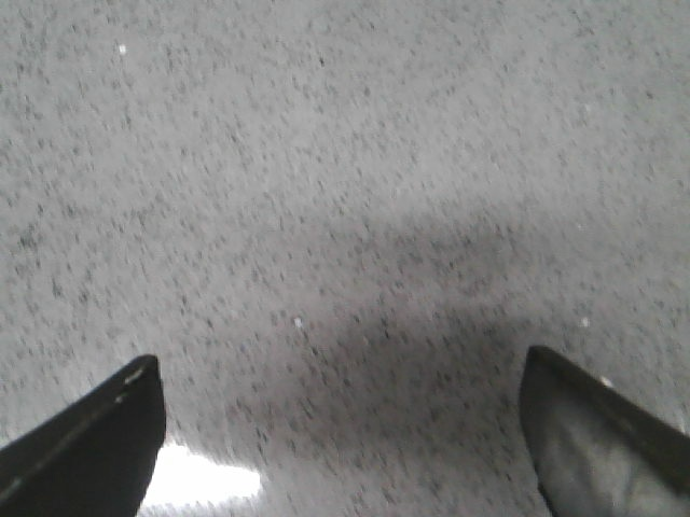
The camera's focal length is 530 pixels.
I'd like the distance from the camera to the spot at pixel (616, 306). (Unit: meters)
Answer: 0.251
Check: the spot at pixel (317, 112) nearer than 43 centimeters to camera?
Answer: Yes.
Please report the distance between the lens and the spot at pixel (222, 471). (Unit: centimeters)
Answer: 21.9
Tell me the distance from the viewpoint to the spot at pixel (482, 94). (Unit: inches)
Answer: 10.6
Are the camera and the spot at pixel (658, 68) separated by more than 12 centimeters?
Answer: Yes.
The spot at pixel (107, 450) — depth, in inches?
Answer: 3.5
